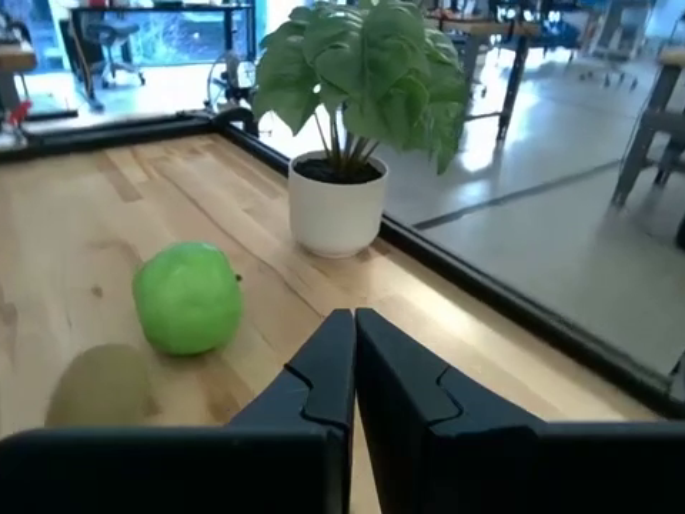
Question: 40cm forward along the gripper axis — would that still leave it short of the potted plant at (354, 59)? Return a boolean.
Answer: false

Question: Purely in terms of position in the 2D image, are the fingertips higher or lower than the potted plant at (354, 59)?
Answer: lower

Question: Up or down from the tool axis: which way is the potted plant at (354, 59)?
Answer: up

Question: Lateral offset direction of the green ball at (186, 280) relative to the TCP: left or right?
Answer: left

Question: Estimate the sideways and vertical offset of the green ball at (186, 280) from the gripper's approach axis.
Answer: 9.7cm left and 6.7cm down

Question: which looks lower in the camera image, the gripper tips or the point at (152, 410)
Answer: the point at (152, 410)

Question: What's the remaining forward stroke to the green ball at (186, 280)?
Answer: 18.1cm

